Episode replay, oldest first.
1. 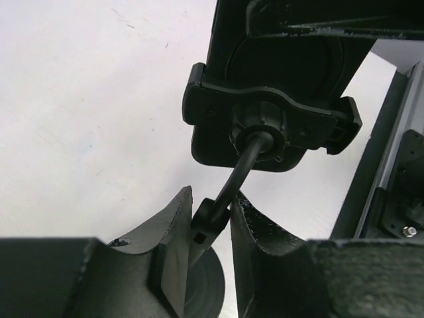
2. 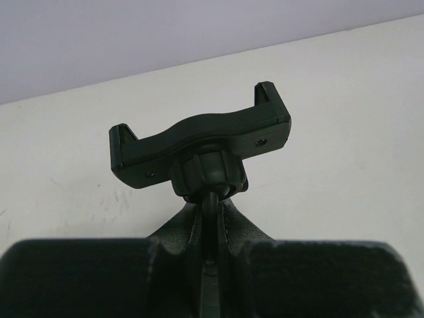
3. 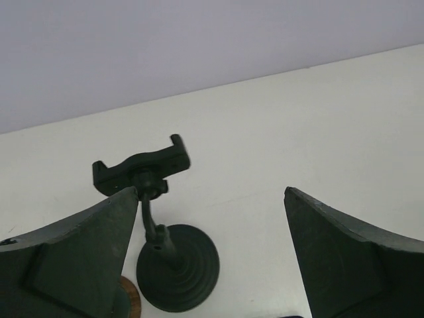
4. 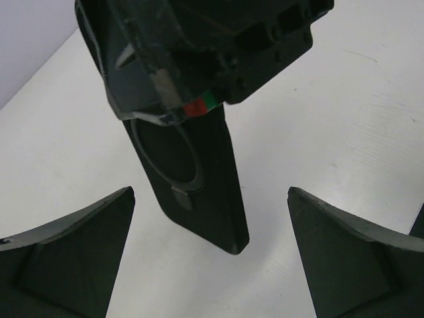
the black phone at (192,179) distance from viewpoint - 13.5 cm
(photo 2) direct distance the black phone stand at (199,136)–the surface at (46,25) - 38.8 cm
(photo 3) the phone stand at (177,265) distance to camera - 32.5 cm
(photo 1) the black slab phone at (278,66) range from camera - 12.0 cm
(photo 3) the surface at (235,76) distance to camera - 54.5 cm
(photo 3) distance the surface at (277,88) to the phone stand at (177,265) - 39.3 cm
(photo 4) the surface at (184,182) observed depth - 14.2 cm
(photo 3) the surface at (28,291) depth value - 6.3 cm
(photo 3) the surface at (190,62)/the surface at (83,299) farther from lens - the surface at (190,62)
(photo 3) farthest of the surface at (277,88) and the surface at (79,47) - the surface at (277,88)
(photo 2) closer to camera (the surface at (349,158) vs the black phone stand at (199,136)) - the black phone stand at (199,136)
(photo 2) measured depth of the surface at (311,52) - 44.7 cm
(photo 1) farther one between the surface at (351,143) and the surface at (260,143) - the surface at (351,143)
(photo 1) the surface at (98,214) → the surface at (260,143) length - 22.2 cm
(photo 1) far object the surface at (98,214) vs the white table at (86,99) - the white table at (86,99)
